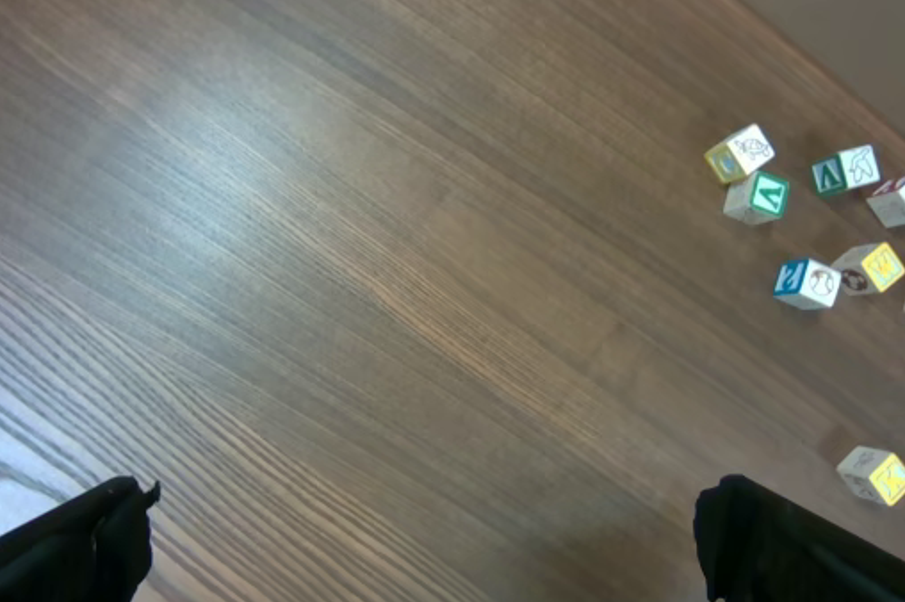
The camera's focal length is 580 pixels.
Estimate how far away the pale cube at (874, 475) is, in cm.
44.3
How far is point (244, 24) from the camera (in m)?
0.423
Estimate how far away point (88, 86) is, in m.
0.403
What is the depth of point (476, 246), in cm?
43.6
